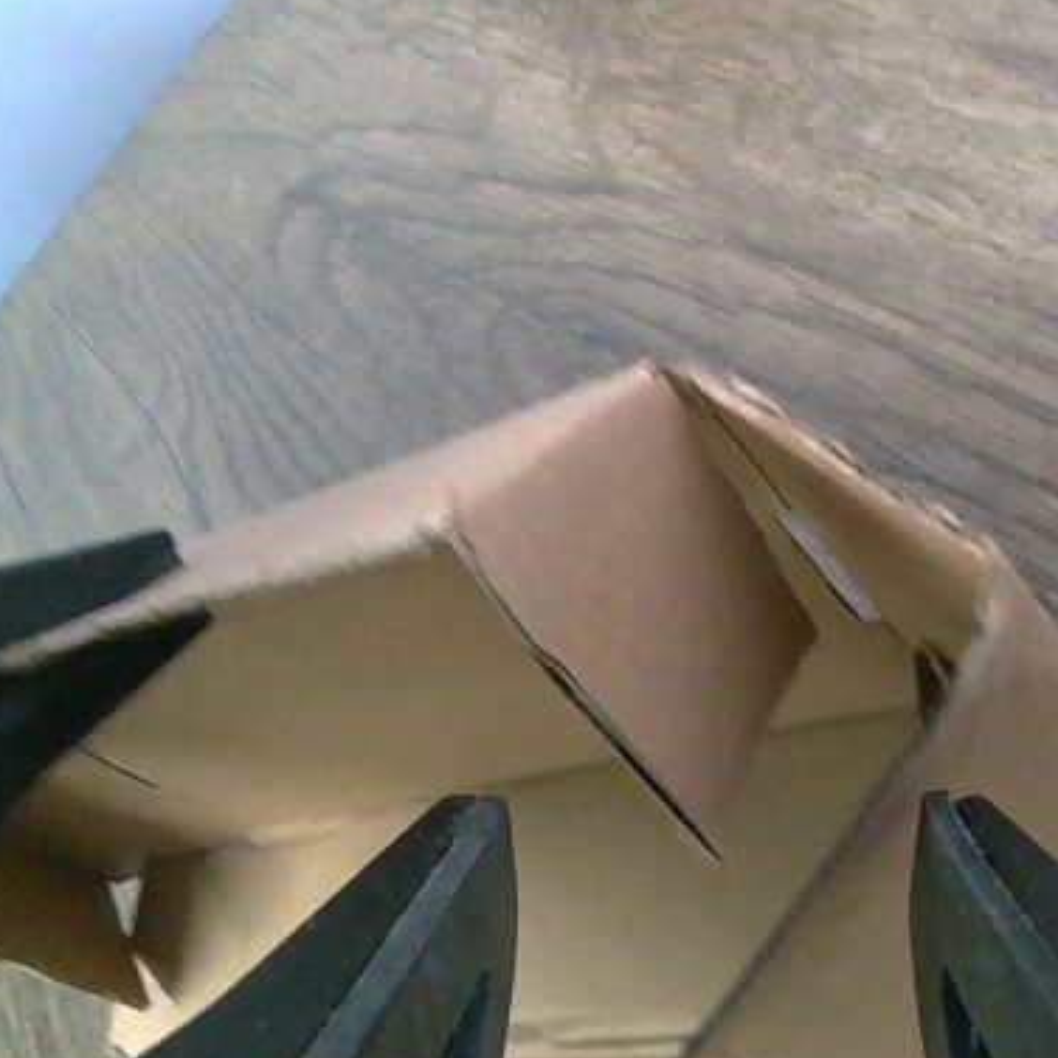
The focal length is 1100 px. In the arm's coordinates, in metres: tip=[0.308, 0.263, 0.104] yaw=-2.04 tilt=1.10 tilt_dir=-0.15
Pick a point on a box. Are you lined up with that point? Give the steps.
Box: pixel (634, 612)
Where the gripper would land if lowered straight down: (1042, 987)
Error right in the image ≈ -0.011 m
Error up in the image ≈ 0.028 m
Image right, in the arm's axes = (cos(yaw), sin(yaw)) = (cos(-2.04), sin(-2.04)) = (-0.452, -0.892)
Image up, in the arm's axes = (-sin(yaw), cos(yaw)) = (0.892, -0.452)
Move = error right × image right + error up × image up = -0.011 × (-0.452, -0.892) + 0.028 × (0.892, -0.452) = (0.030, -0.003) m
Target = tip + move = (0.308, 0.263) + (0.030, -0.003) = (0.338, 0.260) m
Length of the move = √(0.030² + (-0.003)²) = 0.030 m
Lined up (within 0.02 m)? 0.030 ≥ 0.02, so no
